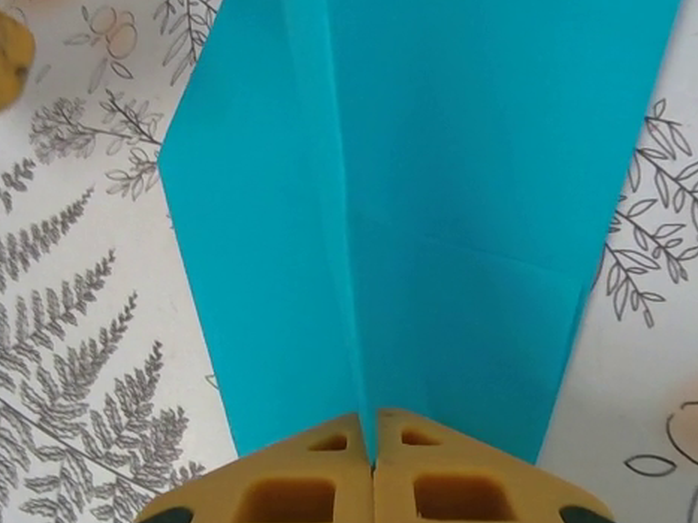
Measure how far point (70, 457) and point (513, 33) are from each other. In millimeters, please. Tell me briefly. As the crow flies, point (70, 457) to point (513, 33) is 126 mm.
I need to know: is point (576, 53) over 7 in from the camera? nope
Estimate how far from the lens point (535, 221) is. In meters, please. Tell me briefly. Point (535, 221) lies at roughly 0.103 m from the camera.
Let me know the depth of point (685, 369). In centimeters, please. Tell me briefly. The depth of point (685, 369) is 9.1 cm.
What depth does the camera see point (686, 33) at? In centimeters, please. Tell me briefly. In camera coordinates, point (686, 33) has a depth of 10.0 cm.
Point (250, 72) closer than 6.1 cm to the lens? nope
